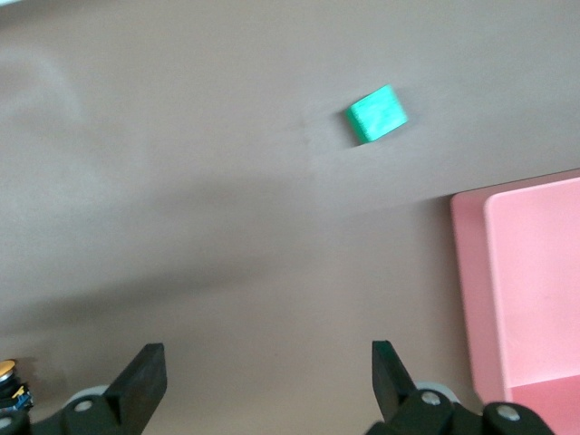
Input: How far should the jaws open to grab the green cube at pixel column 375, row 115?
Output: around 6.0 cm
